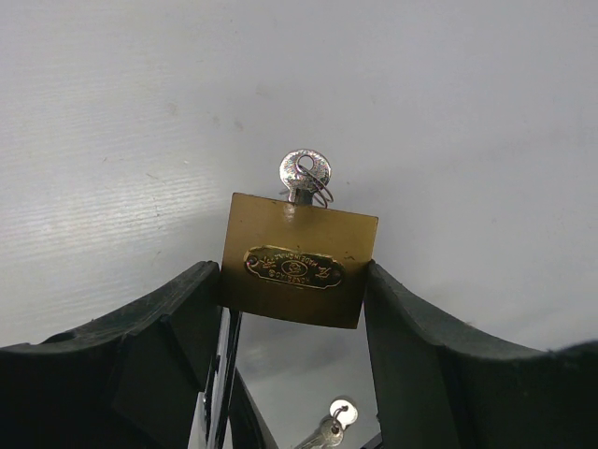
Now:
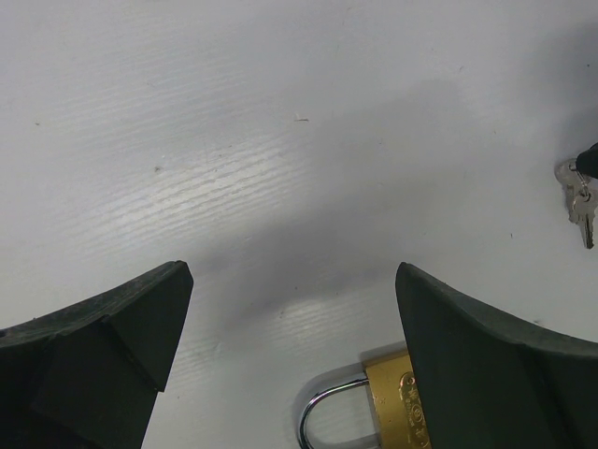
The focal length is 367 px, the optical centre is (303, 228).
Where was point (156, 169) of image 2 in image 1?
out of view
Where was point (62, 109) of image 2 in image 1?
out of view
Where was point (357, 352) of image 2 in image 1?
out of view
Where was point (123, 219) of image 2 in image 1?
out of view
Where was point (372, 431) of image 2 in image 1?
out of view
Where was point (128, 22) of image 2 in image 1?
out of view
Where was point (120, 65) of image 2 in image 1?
out of view
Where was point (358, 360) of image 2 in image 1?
out of view
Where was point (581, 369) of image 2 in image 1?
on the gripper
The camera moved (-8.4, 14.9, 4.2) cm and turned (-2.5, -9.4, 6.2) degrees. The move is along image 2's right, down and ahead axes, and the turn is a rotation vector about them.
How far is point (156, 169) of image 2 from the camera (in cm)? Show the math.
In image 1: out of view, so can't triangulate
Depth ≈ 21.5 cm
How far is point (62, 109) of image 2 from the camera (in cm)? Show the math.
In image 1: out of view, so can't triangulate
Depth ≈ 20.8 cm
